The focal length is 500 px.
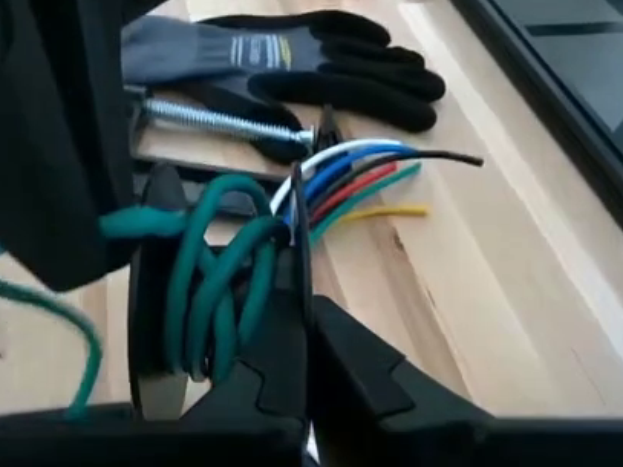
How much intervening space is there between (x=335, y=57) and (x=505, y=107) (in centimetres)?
13.0

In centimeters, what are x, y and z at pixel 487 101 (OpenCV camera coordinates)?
(12.6, -9.6, 37.8)

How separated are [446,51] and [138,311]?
1.235 ft

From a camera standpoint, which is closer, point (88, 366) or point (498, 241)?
point (88, 366)

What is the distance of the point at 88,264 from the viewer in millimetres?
91

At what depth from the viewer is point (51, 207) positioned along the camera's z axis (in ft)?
0.263

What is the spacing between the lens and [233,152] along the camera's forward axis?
0.308m

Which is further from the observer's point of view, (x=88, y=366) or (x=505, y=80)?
(x=505, y=80)

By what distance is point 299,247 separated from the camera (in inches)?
4.49

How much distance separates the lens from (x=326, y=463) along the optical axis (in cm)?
8.4

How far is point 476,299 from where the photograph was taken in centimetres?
27.4

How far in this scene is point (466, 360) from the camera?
0.252 metres

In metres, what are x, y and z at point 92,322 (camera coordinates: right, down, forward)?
(-0.106, 0.043, 0.227)

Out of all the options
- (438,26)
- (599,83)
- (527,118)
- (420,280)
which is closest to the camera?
(420,280)

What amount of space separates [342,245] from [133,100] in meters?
0.156

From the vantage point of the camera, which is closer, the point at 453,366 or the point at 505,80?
the point at 453,366

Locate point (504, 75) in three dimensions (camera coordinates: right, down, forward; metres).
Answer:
(0.147, -0.121, 0.400)

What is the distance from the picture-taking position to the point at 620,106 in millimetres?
1801

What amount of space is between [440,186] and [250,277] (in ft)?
0.762

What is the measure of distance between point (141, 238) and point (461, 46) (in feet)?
1.263

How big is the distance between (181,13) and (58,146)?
0.353 m

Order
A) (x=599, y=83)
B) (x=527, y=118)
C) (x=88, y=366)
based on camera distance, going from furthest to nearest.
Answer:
(x=599, y=83)
(x=527, y=118)
(x=88, y=366)

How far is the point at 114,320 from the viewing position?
23.0 centimetres
